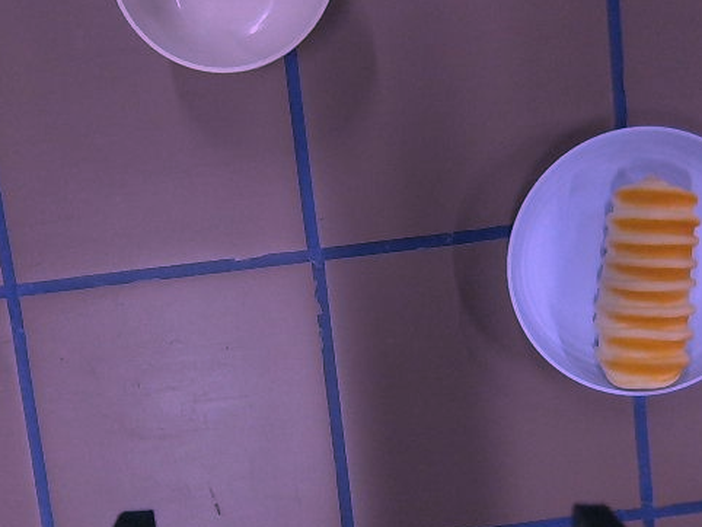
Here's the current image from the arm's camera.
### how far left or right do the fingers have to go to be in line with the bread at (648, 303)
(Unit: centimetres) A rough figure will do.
23 to the right

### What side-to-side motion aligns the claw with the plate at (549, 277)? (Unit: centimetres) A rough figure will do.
17 to the right

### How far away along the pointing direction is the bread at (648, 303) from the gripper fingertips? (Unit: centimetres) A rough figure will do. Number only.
33

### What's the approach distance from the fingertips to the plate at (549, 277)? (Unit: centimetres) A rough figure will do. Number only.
37

